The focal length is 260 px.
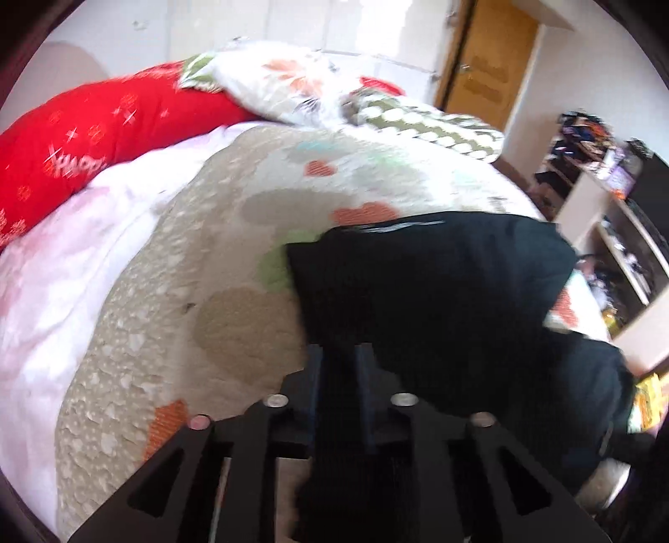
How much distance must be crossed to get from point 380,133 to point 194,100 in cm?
43.0

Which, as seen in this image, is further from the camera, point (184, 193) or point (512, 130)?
point (512, 130)

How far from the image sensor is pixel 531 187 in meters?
1.97

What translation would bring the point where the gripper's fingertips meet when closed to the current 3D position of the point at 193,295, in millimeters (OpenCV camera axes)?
(-152, -23, 109)

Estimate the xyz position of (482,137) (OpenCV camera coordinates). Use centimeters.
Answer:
(37.7, -39.1, 54.2)

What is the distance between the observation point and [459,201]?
1.439 feet

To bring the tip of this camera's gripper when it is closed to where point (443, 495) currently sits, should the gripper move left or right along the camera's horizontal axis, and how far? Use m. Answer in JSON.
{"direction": "right", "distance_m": 0.021}

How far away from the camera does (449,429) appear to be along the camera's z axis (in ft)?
0.20

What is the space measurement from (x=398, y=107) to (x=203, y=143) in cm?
45.3

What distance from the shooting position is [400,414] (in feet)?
0.22

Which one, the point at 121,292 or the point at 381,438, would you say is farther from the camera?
the point at 121,292

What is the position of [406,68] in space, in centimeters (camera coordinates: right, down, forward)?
(46.4, -153.4, 135.0)

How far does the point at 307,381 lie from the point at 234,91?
1.903 ft

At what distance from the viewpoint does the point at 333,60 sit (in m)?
1.31

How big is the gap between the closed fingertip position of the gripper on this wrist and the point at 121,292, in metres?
0.28

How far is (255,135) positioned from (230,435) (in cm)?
58.0

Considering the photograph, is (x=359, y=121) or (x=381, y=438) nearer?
(x=381, y=438)

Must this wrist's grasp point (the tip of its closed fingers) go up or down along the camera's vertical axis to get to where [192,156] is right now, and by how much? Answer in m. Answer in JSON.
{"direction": "up", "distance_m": 0.292}

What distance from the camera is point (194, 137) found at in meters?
0.43

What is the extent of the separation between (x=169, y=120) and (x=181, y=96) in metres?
0.07

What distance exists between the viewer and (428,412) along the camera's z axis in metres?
0.07

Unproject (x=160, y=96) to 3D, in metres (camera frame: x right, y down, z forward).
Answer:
(-0.374, -0.388, 0.333)

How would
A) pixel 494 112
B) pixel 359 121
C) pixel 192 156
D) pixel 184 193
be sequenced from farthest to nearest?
1. pixel 494 112
2. pixel 359 121
3. pixel 192 156
4. pixel 184 193

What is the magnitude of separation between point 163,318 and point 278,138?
45.2 cm

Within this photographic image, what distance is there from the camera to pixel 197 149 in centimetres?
42.2

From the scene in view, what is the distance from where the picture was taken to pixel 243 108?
450mm

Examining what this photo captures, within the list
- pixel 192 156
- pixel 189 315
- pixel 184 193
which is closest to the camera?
pixel 189 315
